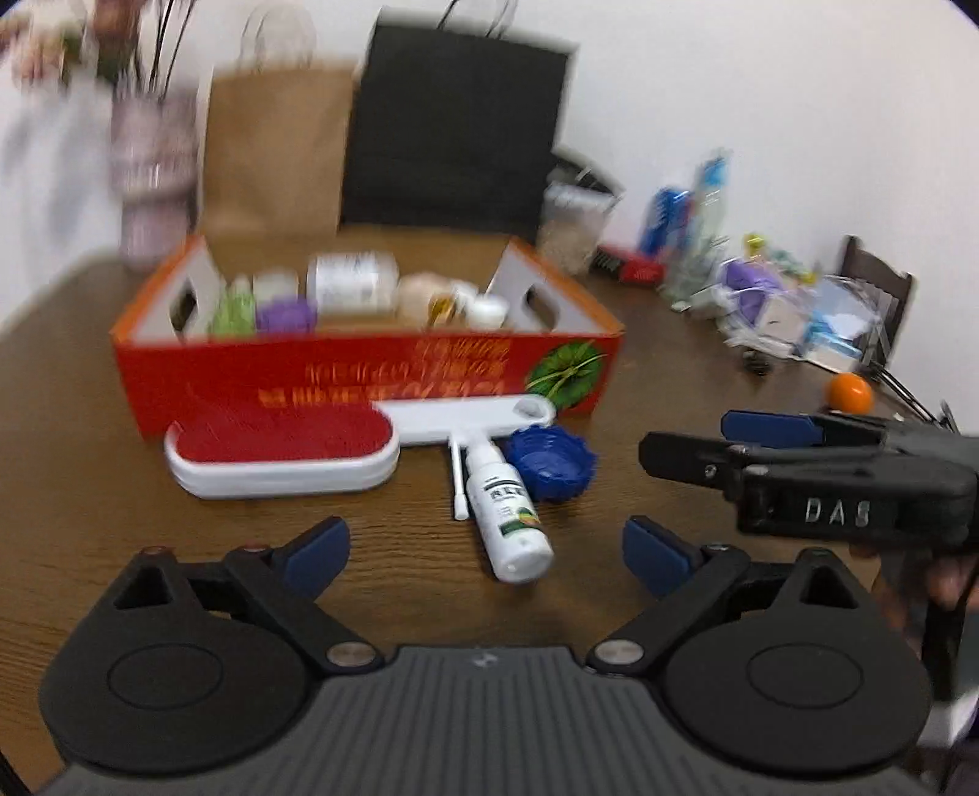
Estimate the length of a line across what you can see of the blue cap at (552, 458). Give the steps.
Actual size: about 5.1 cm
Edges: (532, 426), (576, 496)
Size in the image = sqrt((576 - 532)^2 + (496 - 426)^2) = 83 px
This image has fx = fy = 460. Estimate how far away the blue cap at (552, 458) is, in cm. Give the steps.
Distance = focal length * actual size / size in the image = 460 * 5.1 / 83 = 28.3 cm
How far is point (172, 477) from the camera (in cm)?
21.6
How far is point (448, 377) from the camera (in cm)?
27.9
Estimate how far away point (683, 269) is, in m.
0.648
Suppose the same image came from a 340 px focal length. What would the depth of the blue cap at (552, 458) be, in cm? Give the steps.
Distance = focal length * actual size / size in the image = 340 * 5.1 / 83 = 20.9 cm
